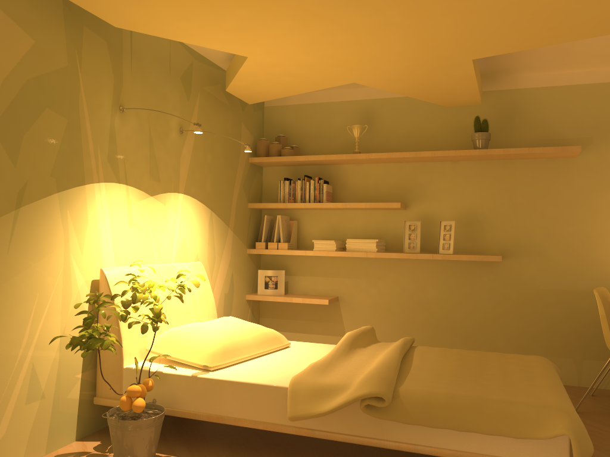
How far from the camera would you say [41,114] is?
250 centimetres

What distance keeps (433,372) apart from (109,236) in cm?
188

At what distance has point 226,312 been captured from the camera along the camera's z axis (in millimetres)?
4255

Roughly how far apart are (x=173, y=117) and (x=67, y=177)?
105 cm

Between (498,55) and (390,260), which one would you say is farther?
(390,260)

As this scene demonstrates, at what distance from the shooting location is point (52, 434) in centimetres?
258

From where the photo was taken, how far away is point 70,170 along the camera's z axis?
267 cm

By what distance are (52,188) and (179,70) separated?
1399 mm

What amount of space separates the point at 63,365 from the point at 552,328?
3.42 m

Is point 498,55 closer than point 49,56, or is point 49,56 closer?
point 49,56

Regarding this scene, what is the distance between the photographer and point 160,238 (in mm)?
3402

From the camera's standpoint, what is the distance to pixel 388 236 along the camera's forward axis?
4.50 m

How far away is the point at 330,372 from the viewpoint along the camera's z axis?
255 cm

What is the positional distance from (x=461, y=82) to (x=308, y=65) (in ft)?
3.52

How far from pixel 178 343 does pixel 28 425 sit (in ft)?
2.55

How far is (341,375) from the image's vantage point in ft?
8.23

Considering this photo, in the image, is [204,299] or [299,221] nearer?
[204,299]

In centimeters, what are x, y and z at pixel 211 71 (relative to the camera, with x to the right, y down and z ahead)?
(-71, -118, 399)

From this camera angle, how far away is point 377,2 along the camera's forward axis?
2402 millimetres

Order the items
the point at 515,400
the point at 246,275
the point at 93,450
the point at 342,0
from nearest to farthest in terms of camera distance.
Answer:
the point at 515,400, the point at 342,0, the point at 93,450, the point at 246,275

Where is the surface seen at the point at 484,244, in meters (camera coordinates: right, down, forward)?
(1.44, 0.13, 4.24)

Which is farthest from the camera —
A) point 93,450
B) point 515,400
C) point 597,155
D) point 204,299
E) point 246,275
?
point 246,275

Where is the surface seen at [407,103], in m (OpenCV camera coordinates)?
(0.87, -1.06, 4.48)
